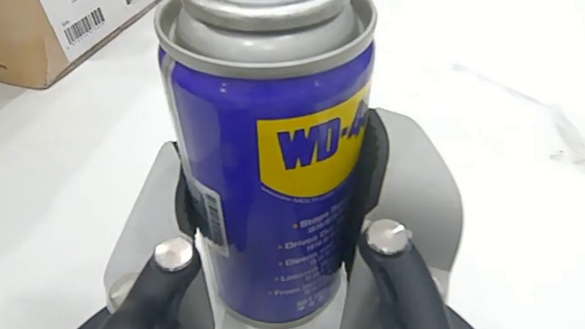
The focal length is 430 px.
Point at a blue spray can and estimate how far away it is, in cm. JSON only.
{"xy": [268, 32], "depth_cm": 7.9}
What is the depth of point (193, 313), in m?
0.088
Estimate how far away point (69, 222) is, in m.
0.169
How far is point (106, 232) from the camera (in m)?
0.164
